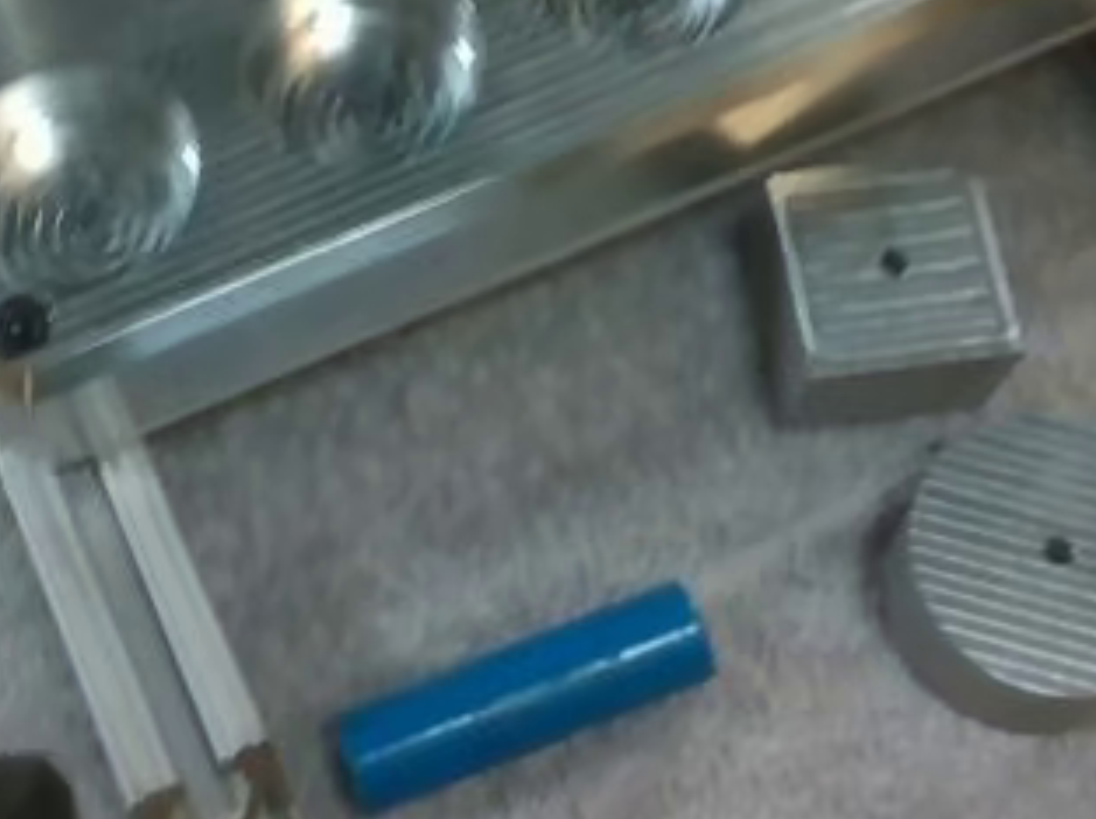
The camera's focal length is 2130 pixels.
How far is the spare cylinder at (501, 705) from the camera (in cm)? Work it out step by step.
True span ≈ 6.6 cm
Endpoints: (338, 771), (702, 625)
Span in the image = √((702 − 338)² + (771 − 625)²) = 392 px
Depth = focal length × true span ÷ span in the image = 2130 × 6.6 ÷ 392 = 35.9 cm
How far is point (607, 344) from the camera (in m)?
0.403
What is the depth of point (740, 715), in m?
0.373
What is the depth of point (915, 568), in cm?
35.8
